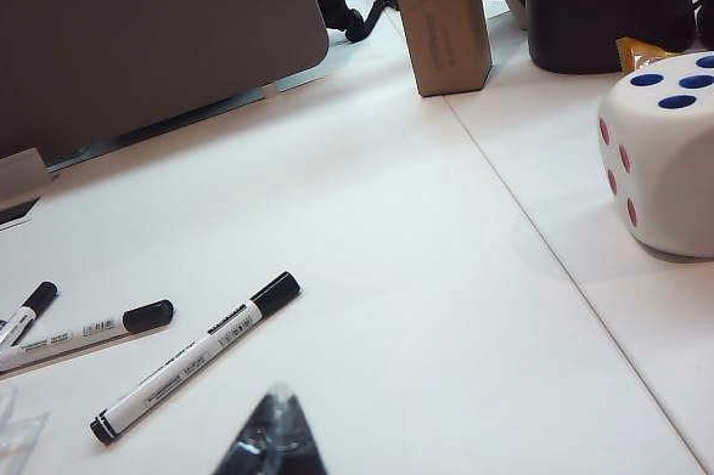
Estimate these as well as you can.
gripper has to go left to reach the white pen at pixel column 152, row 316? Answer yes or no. Yes.
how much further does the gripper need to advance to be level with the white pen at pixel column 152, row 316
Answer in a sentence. The axial distance from the jaws to the white pen at pixel column 152, row 316 is 21.9 cm.
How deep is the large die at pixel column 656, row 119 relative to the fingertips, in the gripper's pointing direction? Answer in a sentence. Moving straight along its axis, the tool tip reaches the level of the large die at pixel column 656, row 119 after 18.2 cm.
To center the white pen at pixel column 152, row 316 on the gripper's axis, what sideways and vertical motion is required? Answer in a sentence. Aligning the claw with the white pen at pixel column 152, row 316 in the end effector's frame takes 12.2 cm to the left and 20.4 cm down.
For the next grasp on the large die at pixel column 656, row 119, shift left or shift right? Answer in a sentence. Relative to the gripper, the large die at pixel column 656, row 119 is on the right.
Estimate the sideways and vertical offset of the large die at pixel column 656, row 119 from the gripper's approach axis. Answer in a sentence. In the end effector's frame, pointing the fingers straight at the large die at pixel column 656, row 119 calls for a shift of 16.0 cm to the right and 3.1 cm down.
